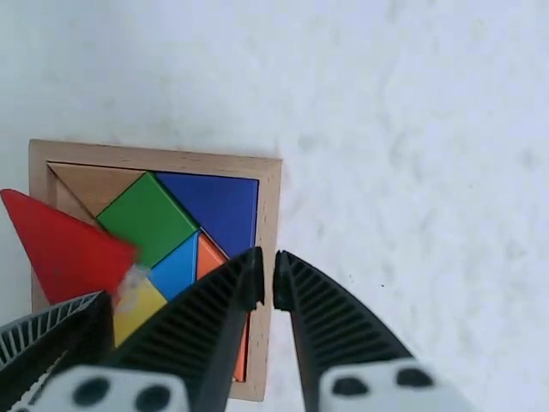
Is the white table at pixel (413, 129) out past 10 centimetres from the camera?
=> yes
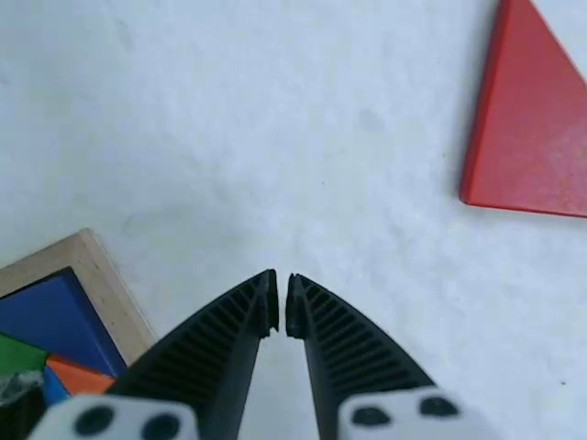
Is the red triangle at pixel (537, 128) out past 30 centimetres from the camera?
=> no
